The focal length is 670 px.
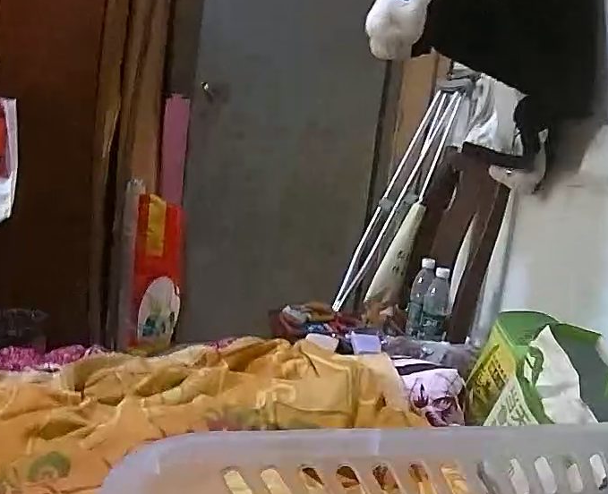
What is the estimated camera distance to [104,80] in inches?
87.71

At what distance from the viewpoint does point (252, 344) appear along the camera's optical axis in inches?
50.26

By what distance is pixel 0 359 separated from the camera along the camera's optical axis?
117.8 cm

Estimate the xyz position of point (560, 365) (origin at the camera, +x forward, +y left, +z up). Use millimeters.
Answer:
(795, -326, -144)

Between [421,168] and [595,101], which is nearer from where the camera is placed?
[595,101]

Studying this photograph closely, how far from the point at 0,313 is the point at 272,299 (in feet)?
3.58

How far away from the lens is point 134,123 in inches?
97.70

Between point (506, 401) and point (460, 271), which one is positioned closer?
point (506, 401)

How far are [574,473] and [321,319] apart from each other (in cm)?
145.3

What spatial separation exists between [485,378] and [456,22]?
0.63 metres

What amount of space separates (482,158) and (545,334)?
655 millimetres

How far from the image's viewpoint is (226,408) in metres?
1.02

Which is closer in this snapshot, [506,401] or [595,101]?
[506,401]

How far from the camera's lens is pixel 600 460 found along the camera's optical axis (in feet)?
0.94

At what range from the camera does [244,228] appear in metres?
2.67

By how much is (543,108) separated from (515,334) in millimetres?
467

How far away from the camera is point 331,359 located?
117.4 centimetres

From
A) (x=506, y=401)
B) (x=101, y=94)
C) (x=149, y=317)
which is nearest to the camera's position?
(x=506, y=401)

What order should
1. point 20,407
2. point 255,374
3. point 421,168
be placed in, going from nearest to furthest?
1. point 20,407
2. point 255,374
3. point 421,168

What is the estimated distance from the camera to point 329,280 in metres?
2.76

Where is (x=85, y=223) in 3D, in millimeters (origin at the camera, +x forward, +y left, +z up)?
(2240, 756, 102)

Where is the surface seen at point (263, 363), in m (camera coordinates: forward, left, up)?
(1.213, 0.075, -0.213)

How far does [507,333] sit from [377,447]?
871 millimetres
